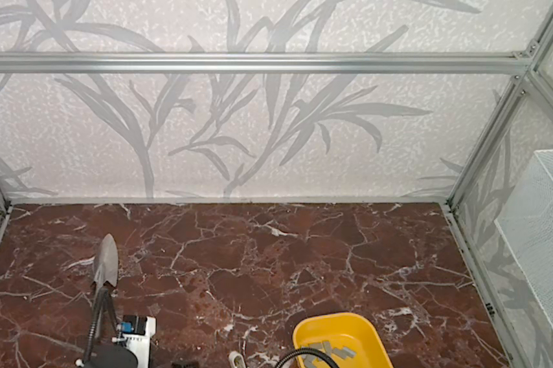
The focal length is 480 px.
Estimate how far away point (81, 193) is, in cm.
127.0
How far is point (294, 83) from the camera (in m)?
1.031
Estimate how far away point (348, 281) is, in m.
1.083
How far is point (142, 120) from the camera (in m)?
1.095
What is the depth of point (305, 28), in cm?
93.5
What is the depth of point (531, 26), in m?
0.927
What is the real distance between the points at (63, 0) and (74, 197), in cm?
51.1
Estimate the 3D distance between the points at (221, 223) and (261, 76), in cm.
36.5
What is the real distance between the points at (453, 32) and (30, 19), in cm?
82.7
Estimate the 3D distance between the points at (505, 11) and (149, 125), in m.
0.752
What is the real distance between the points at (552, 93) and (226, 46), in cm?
63.5
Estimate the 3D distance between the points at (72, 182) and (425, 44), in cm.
86.9
